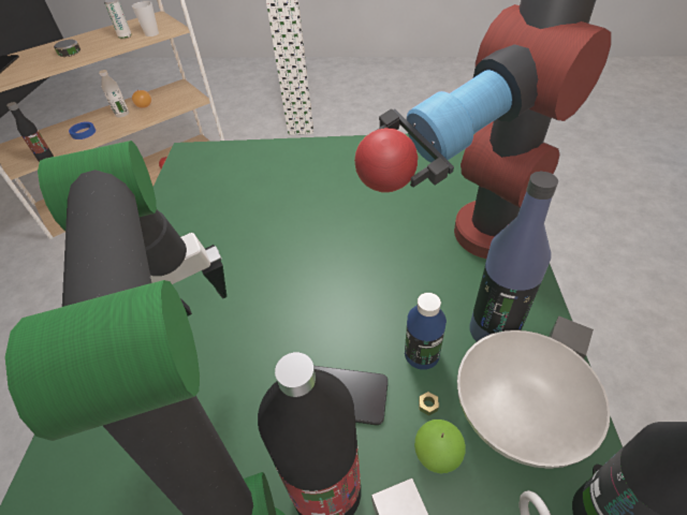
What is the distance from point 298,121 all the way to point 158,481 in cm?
222.5

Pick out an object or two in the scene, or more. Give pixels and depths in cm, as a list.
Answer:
- bowl (532, 399): 64.1 cm
- bottle (311, 438): 37.1 cm

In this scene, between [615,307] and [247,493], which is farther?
[615,307]

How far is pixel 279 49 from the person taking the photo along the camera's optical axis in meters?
2.085

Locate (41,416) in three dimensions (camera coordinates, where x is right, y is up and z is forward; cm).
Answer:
(-14.4, -7.6, 21.5)

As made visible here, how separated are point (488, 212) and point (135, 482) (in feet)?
2.217

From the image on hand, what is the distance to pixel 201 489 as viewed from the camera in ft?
1.055

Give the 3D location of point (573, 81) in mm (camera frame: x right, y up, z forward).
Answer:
(262, 201, 515)

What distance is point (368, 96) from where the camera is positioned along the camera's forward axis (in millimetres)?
2656

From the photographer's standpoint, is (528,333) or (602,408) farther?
(528,333)

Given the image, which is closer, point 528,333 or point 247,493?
point 247,493

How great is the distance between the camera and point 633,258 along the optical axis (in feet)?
5.592

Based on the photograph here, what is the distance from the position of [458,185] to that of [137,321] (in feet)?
2.807

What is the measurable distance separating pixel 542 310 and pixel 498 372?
0.153 m

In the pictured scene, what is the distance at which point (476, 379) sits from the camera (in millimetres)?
651

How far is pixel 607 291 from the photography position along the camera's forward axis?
5.271 feet

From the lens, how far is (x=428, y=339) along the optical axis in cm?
62.5

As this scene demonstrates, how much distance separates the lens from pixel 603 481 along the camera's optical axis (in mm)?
473
